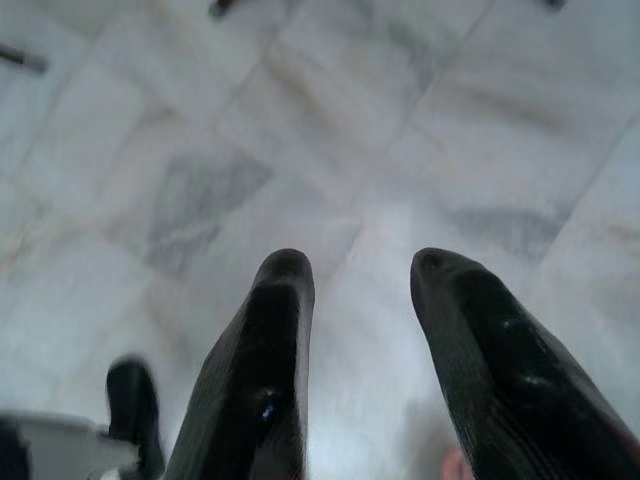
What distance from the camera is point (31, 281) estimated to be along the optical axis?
689 mm

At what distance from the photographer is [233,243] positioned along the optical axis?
2.278 ft

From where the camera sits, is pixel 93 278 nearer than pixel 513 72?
Yes

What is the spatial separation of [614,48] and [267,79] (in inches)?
29.45

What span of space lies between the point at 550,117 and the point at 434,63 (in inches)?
10.02

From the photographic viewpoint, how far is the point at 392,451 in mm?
645

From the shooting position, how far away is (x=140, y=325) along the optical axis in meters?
0.677

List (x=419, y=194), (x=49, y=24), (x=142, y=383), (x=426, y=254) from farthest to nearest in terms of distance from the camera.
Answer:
(x=49, y=24)
(x=419, y=194)
(x=142, y=383)
(x=426, y=254)

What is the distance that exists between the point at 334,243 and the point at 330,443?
12.65 inches

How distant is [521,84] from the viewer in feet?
2.648

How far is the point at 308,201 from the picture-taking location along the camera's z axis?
70.4 cm

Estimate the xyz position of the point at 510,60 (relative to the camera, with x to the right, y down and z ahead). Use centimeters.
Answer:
(38.1, -35.7, 81.7)

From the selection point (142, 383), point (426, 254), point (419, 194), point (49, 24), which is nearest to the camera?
point (426, 254)

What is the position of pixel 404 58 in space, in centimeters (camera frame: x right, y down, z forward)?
(15.4, -33.2, 75.2)

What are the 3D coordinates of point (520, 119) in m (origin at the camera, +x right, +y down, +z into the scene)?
(0.380, -0.225, 0.774)

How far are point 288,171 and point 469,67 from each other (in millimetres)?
408

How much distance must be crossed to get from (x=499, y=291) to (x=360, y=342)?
2.024 feet

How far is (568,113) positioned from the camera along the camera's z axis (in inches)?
31.72

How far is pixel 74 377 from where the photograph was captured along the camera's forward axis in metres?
0.666

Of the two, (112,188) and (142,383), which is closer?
(142,383)

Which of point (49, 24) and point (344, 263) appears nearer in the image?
point (344, 263)

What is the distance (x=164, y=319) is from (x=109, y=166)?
29.0 centimetres

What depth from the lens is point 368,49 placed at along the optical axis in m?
0.751
